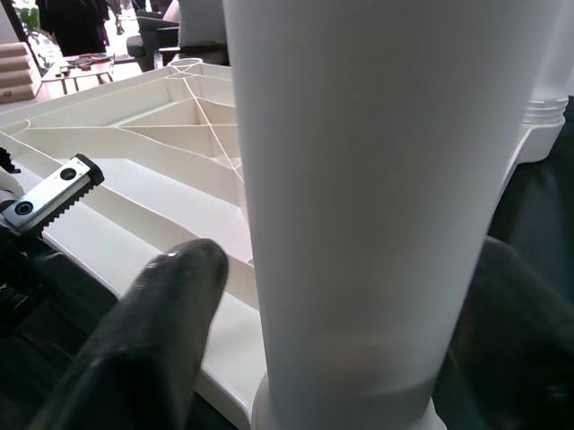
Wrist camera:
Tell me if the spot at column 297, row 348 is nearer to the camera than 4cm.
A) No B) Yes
A
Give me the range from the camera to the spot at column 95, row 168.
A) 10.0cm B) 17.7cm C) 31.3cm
B
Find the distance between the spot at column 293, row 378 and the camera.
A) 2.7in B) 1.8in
A
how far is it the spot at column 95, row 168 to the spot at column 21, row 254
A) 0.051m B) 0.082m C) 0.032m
A
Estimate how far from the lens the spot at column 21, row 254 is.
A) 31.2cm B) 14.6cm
B
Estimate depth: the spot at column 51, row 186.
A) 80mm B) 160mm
B
